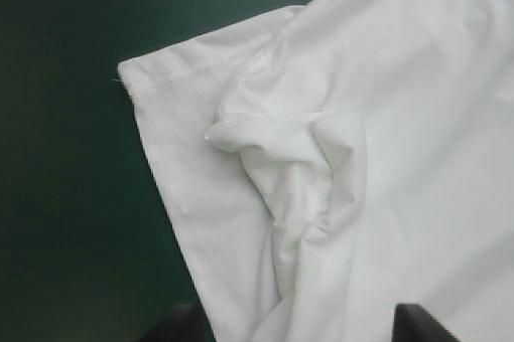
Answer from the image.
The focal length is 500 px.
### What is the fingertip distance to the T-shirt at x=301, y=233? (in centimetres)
18.2

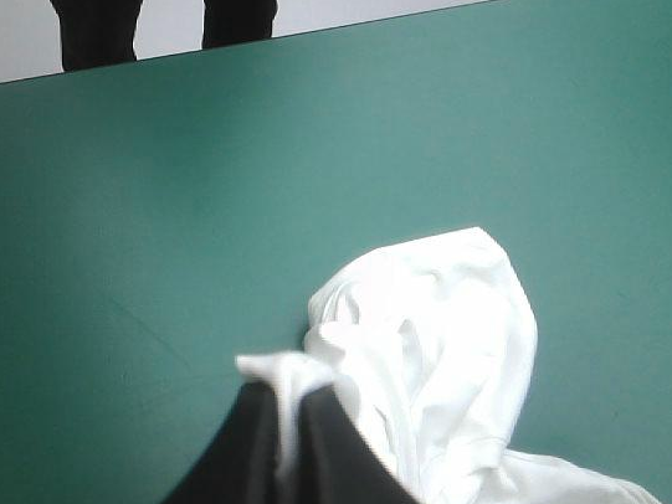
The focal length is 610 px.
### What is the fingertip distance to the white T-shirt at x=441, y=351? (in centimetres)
32.8

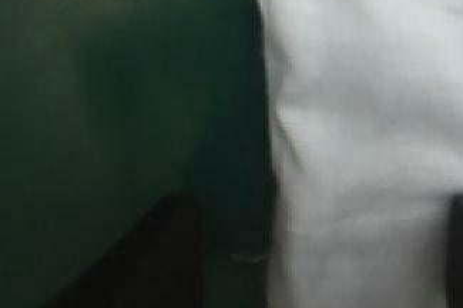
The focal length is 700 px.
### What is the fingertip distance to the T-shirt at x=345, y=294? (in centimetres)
1.1

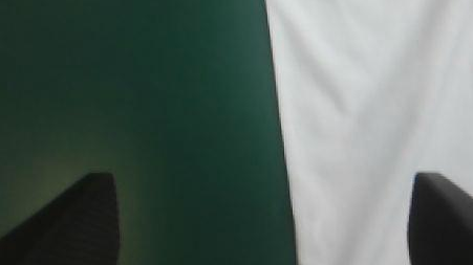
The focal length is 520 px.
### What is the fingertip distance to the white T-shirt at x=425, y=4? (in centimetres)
22.2

